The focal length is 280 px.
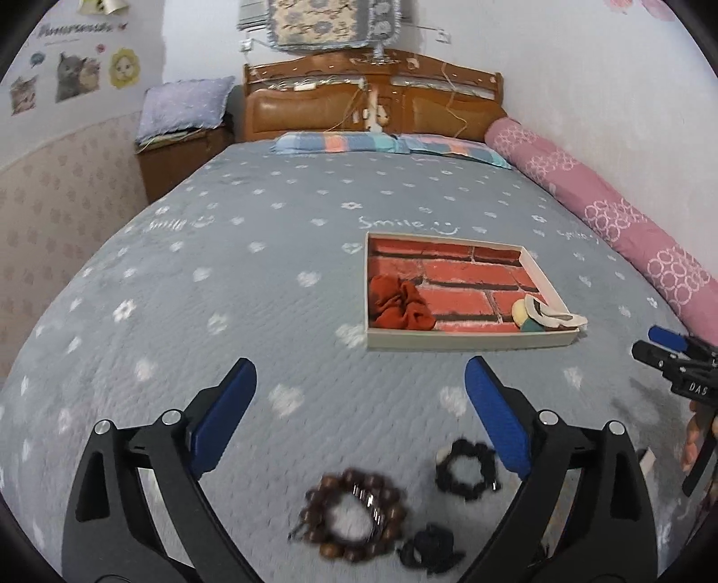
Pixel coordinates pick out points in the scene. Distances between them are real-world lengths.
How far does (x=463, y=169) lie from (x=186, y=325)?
1212mm

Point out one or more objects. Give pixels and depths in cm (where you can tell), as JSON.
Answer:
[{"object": "grey flowered bedspread", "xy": [269, 269], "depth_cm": 46.4}, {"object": "pink rolled quilt", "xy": [606, 211]}, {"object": "cream hair clip", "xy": [550, 314], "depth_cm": 34.9}, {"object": "dark hair tie", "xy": [429, 550]}, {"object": "shallow box", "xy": [467, 344], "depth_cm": 32.9}, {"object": "brown bead bracelet", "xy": [355, 514]}]

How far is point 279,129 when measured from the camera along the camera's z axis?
1489 millimetres

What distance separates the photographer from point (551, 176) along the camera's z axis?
0.965 meters

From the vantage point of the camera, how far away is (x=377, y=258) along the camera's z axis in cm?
48.9

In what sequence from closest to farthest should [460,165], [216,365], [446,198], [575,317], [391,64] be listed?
[216,365] → [575,317] → [446,198] → [460,165] → [391,64]

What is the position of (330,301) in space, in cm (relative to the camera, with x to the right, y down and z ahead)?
(-4.3, 2.3, 40.7)

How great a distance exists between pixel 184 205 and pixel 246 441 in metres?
0.749

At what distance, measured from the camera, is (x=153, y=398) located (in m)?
0.245

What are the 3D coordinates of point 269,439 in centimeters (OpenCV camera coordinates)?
(-9.1, 15.5, 23.8)

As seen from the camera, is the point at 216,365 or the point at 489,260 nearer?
the point at 216,365

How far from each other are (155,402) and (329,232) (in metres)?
0.454

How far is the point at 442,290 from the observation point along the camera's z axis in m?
0.432

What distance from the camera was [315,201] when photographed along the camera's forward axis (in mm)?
718

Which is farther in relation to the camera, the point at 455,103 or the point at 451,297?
the point at 455,103

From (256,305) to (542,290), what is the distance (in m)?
0.489

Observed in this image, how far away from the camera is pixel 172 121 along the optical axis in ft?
3.909

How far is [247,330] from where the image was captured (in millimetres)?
351
